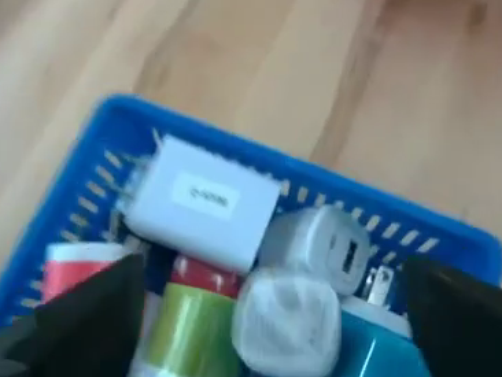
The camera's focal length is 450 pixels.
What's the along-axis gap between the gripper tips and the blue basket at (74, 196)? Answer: Roughly 6.3 cm ahead of the tips.
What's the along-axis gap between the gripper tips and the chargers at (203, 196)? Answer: Roughly 5.2 cm ahead of the tips.
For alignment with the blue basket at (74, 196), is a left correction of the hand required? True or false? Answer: True.
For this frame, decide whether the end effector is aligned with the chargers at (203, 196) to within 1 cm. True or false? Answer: False.
